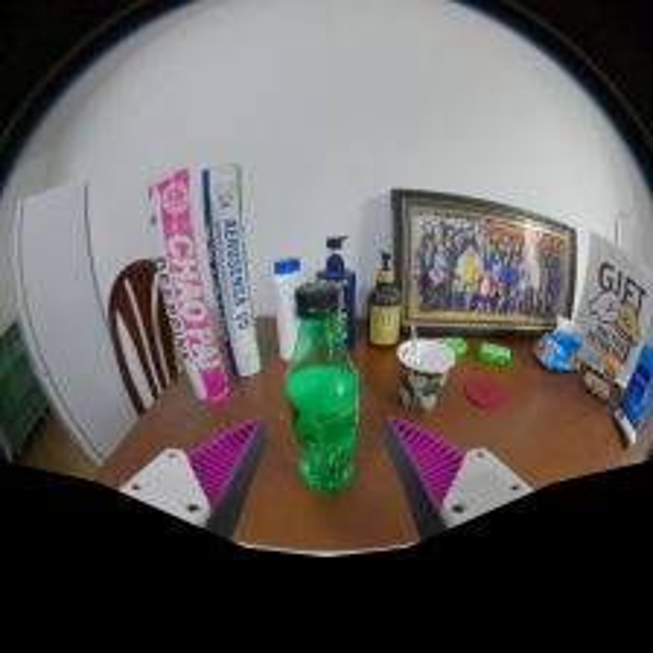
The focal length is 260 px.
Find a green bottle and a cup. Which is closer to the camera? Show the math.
Green bottle: pixel (322, 377), depth ≈ 19.2 cm
Cup: pixel (424, 377), depth ≈ 34.1 cm
Depths: 19.2 < 34.1
Closer to the camera: green bottle
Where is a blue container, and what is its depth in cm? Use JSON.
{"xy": [336, 272], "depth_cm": 49.9}
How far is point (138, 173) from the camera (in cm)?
57.0
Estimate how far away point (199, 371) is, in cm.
38.3
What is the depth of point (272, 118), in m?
0.496
